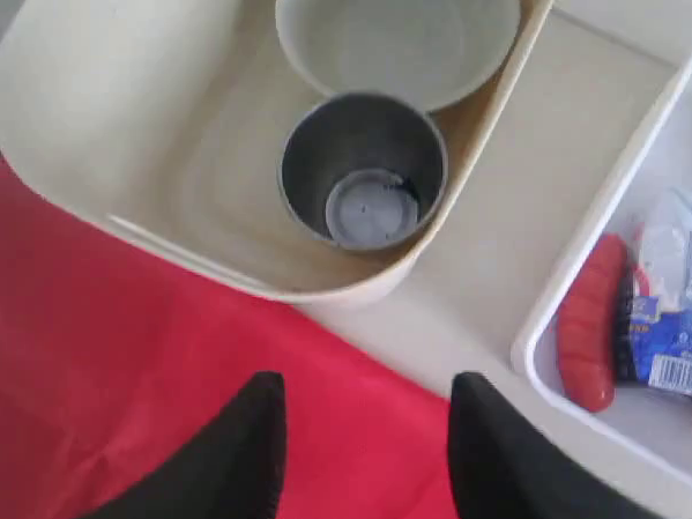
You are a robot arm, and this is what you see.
Aligning the TCP with the milk carton at pixel (687, 330) requires a shift to the right.
Looking down the gripper's axis, the fingertips are behind the steel cup at pixel (364, 172) by 8.9 inches.
In the eye-in-hand camera, the up/down gap between the gripper's aim and the steel cup at pixel (364, 172) is 0.1 inches up.
Lining my fingers up with the sausage at pixel (590, 327) takes a sideways move of 4.4 inches to the right.
